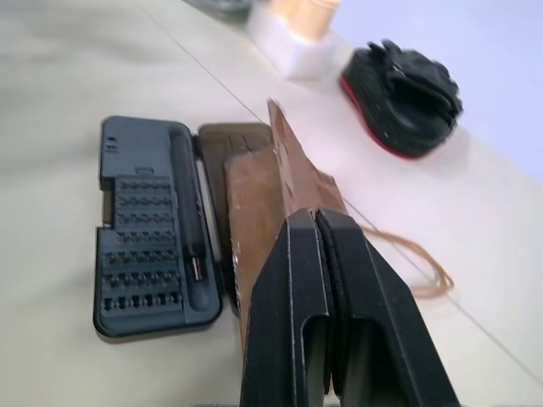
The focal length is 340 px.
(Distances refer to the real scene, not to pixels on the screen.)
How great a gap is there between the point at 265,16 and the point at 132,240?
394mm

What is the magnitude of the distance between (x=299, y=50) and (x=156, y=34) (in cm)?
21.1

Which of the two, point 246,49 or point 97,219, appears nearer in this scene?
point 97,219

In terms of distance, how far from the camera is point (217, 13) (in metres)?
0.509

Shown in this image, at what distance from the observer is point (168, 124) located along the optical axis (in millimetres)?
332

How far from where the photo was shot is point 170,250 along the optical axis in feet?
0.803

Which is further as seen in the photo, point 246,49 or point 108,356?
point 246,49

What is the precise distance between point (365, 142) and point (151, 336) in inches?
15.17

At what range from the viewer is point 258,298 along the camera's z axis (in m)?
0.063

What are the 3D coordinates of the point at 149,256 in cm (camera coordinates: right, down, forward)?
(-8.3, 3.8, 23.7)

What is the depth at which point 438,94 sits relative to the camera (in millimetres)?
437

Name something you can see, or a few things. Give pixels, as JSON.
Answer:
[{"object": "bag", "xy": [255, 204]}]

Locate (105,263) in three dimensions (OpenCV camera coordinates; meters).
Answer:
(-0.108, 0.040, 0.223)

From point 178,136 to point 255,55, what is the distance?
0.968 feet

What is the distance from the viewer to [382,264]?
0.068m

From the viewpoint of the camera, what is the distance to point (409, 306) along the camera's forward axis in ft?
0.199

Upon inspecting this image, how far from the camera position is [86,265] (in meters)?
0.230

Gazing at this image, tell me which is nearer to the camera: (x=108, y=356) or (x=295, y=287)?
(x=295, y=287)
